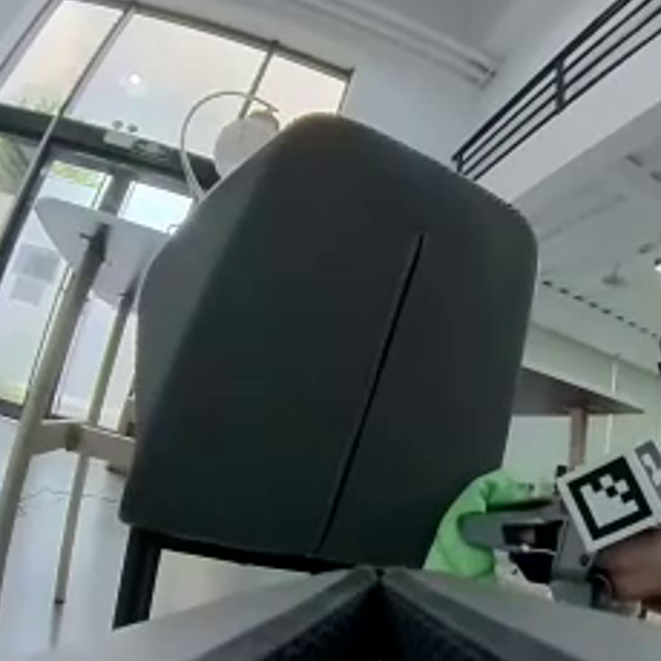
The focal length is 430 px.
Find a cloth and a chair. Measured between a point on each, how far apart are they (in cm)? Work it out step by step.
Cloth: pixel (455, 541), depth ≈ 41.8 cm
Chair: pixel (329, 377), depth ≈ 39.0 cm
Gap in the image plane ≈ 21.1 cm
Depth gap = 41.8 − 39.0 = 2.8 cm
Total distance = √(gap in the image plane² + depth gap²) = √(21.1² + 2.8²) = 21.3 cm
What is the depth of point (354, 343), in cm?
39.5
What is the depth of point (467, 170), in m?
4.158
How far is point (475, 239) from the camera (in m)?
0.432
